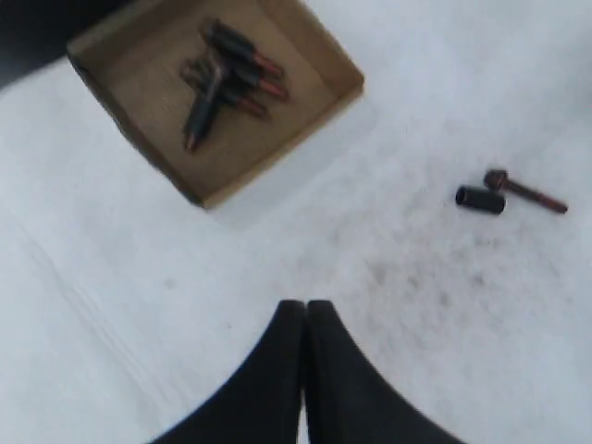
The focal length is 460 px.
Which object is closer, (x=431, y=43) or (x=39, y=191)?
(x=39, y=191)

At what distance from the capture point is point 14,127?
13.49 inches

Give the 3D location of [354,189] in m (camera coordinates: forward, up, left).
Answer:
(0.373, 0.011, -0.047)

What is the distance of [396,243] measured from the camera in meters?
0.37

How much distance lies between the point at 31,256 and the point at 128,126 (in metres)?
0.12

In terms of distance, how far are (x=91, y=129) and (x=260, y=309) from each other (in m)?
0.19

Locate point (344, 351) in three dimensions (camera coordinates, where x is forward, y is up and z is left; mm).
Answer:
(88, -29, -9)

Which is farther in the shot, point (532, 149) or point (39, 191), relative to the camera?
point (532, 149)

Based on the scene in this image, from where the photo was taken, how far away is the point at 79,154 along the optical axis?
0.35 m

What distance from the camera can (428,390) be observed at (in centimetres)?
35.5

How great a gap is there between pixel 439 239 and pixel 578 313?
0.434 ft

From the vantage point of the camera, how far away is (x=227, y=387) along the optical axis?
7.5cm

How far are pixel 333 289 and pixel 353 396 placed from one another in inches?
11.28

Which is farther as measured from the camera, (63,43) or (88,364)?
(63,43)

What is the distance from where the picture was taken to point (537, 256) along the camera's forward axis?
0.39 m

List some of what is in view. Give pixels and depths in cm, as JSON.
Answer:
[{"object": "box", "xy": [140, 103], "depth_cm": 36.0}, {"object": "sleeve", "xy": [480, 198], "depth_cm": 37.2}]

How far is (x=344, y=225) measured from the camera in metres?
0.37

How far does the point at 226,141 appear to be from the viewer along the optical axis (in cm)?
36.2
